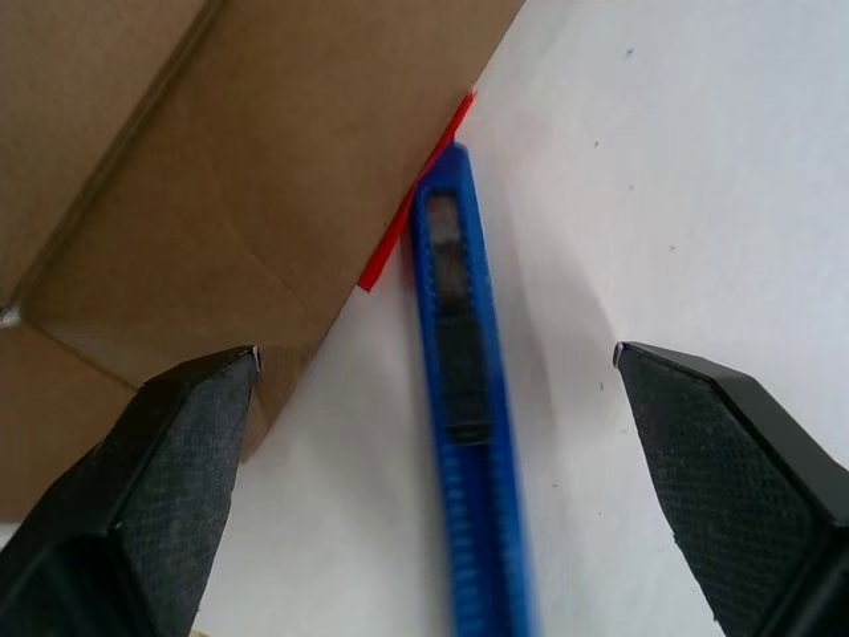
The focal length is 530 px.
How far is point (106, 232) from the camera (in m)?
0.105
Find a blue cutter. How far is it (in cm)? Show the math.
Pixel: (470, 414)
Edges: (430, 396), (505, 388)
Apparent size = √((505 − 430)² + (396 − 388)²) = 75 px
Physical size ≈ 1.6 cm
Depth = focal length × physical size ÷ apparent size = 530 × 1.6 ÷ 75 = 11.3 cm
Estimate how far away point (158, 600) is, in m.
0.063
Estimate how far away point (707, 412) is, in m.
0.074
